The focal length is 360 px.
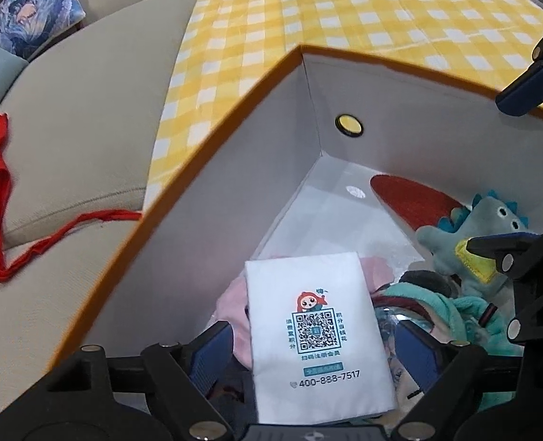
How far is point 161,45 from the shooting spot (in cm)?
52.2

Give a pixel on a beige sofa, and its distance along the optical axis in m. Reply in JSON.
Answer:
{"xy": [64, 148], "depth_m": 0.415}

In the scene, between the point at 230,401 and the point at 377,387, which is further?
the point at 230,401

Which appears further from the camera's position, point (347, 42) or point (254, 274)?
point (347, 42)

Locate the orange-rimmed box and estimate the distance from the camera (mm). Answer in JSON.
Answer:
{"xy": [217, 134], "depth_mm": 184}

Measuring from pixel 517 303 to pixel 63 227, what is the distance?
0.405 metres

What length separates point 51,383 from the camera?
68mm

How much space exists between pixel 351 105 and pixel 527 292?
17.7 centimetres

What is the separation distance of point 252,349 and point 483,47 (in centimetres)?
42.0

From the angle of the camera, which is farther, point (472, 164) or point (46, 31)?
point (46, 31)

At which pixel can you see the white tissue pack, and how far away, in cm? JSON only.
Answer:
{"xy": [319, 339], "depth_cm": 17.1}

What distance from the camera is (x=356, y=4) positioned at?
0.445 meters

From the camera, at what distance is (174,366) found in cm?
8.3

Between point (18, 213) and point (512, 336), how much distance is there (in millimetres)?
491

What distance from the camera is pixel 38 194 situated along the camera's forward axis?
0.379 metres

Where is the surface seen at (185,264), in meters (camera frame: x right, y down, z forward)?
(-0.050, 0.025, 0.198)

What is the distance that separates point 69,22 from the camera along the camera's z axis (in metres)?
0.720

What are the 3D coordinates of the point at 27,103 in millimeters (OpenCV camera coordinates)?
(-478, -230, 542)

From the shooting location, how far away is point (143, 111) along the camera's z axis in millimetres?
418

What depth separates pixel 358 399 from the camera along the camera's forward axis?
14.7 centimetres
